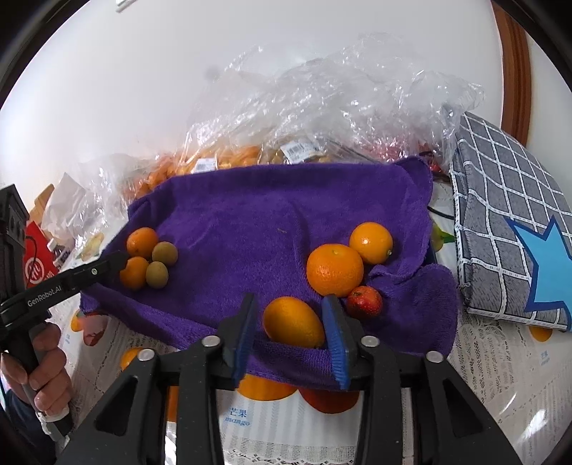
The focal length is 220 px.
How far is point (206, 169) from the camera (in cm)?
32.4
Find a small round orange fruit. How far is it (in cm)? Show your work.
Position in the image: (334, 267)
Edges: (306, 270), (363, 270)
Size in pixels = 363 - 306 = 57 px
Physical size ≈ 3.9 cm
Distance from the camera = focal length · physical size / size in pixels = 220 · 3.9 / 57 = 15.1 cm
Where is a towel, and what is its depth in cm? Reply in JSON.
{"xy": [245, 230], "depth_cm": 22.7}
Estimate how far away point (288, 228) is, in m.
0.21
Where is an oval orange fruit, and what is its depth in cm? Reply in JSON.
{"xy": [290, 322], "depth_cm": 11.5}
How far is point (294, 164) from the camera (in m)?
0.25
